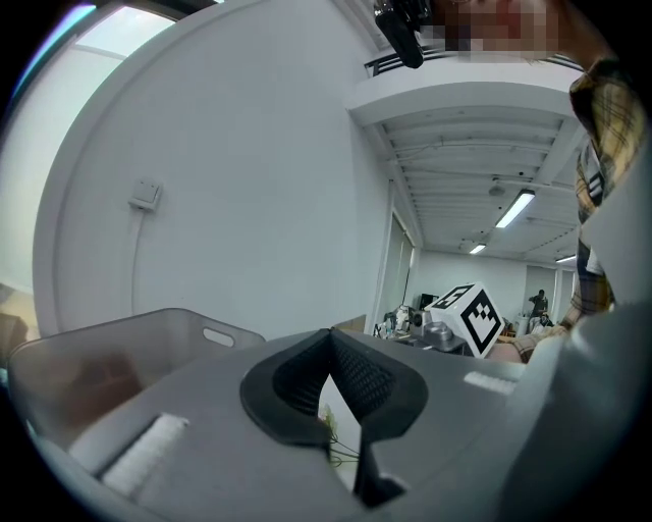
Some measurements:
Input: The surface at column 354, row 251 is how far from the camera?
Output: about 1.24 m
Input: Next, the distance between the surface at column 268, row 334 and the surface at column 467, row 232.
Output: about 4.61 m
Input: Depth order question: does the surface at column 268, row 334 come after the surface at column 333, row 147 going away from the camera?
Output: nope
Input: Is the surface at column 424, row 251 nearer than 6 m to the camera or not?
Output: yep
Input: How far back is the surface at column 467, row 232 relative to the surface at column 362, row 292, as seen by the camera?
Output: about 1.62 m
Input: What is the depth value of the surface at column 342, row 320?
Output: about 1.22 m
